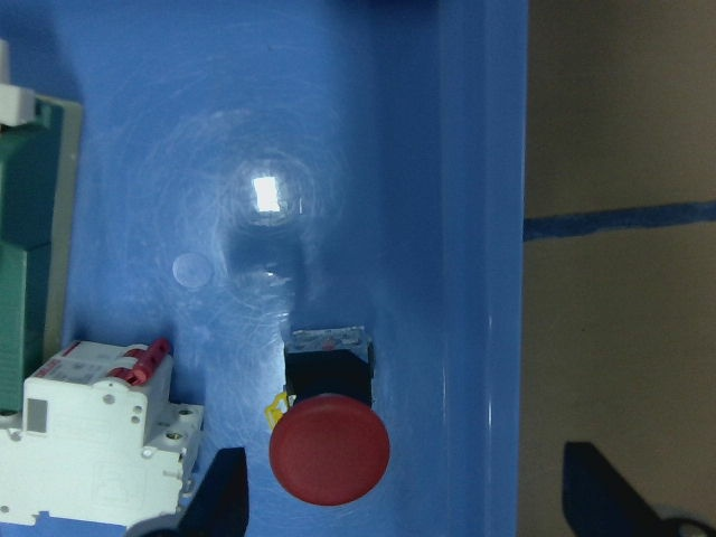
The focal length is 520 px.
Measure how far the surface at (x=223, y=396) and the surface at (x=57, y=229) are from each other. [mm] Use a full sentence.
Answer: The direct distance between the surface at (x=223, y=396) and the surface at (x=57, y=229) works out to 96 mm.
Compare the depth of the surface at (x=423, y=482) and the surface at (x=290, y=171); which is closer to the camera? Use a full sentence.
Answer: In the comparison between the surface at (x=423, y=482) and the surface at (x=290, y=171), the closer to the camera is the surface at (x=290, y=171).
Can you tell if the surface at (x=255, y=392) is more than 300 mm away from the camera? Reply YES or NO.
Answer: NO
